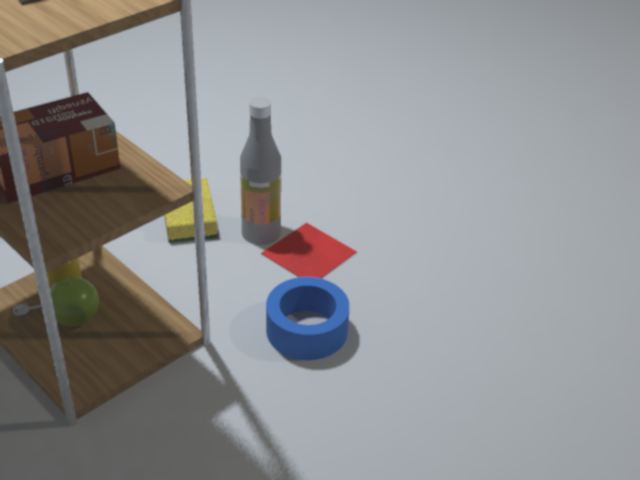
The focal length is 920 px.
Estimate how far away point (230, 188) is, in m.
1.498
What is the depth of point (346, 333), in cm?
123.2
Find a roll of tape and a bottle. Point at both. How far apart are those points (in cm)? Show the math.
Roll of tape: pixel (307, 300), depth ≈ 127.0 cm
Bottle: pixel (260, 178), depth ≈ 131.1 cm
Difference across the image ≈ 18.4 cm
Depth difference = 131.1 - 127.0 = 4.1 cm
Straight-line distance = √(difference across the image² + depth difference²) = √(18.4² + 4.1²) = 18.9 cm
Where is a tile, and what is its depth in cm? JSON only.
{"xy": [308, 252], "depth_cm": 137.6}
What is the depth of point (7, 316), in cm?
123.4
